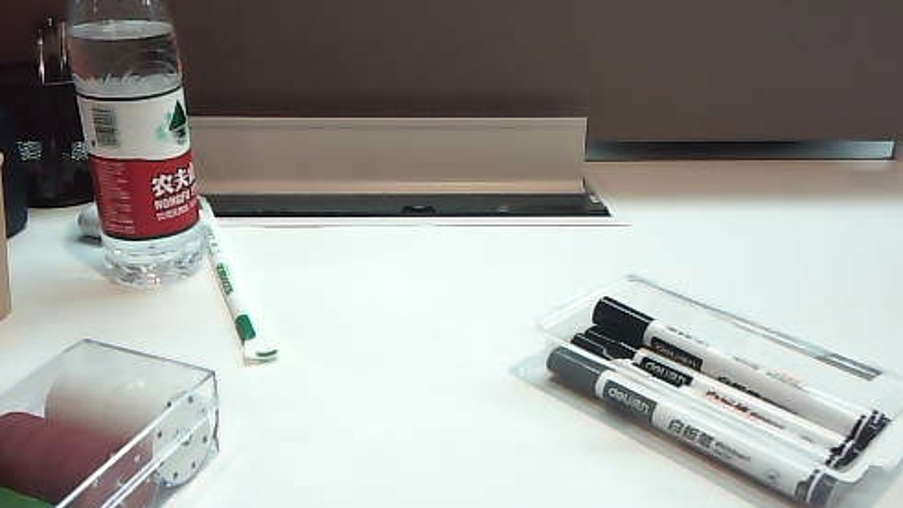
What is the longest measurement of the packaging box? Reply in plain English. Answer: That's around 16.5cm.
Which sits in front relative to the camera, the markers or the bottle? Reply in plain English. Answer: The markers, by the look of it.
Tell me the distance from the viewpoint to the packaging box. Reply in plain English. Answer: The depth is 37.9cm.
